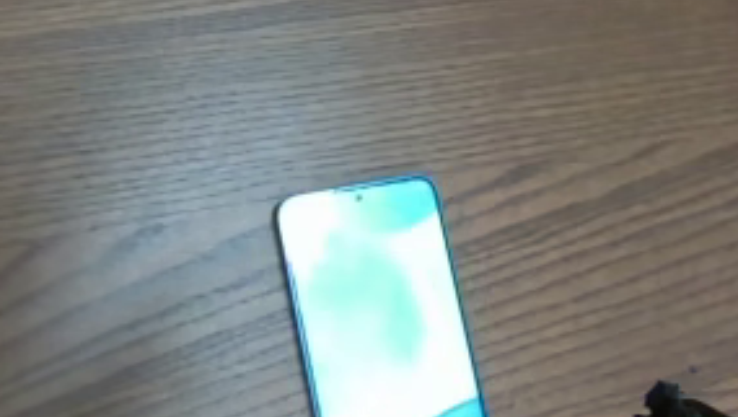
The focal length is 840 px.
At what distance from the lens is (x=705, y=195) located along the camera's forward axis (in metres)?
0.447

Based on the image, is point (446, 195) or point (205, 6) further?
point (446, 195)

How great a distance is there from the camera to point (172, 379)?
0.353 metres

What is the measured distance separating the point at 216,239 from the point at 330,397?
82 mm

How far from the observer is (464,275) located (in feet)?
1.314

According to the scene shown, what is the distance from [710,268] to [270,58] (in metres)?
0.240

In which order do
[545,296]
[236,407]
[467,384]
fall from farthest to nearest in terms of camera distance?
[545,296] → [467,384] → [236,407]

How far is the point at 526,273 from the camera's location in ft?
1.347

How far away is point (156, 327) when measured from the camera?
35.3 centimetres

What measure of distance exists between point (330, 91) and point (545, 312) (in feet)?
0.469

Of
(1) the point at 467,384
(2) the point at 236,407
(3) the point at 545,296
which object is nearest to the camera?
(2) the point at 236,407

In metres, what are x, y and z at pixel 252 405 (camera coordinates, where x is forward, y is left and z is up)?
(0.362, 0.050, -0.083)

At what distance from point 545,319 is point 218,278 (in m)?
0.154

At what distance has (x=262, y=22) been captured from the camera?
38.3 centimetres

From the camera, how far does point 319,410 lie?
36.4 cm

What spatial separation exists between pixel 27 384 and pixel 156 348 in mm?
54

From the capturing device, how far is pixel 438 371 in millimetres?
382

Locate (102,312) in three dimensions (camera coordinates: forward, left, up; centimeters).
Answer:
(34.6, 11.2, -4.4)

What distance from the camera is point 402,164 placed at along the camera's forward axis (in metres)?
0.397

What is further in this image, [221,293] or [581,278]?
[581,278]

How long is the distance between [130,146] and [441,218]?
0.469ft

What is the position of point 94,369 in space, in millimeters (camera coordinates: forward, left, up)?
(343, 114, -67)
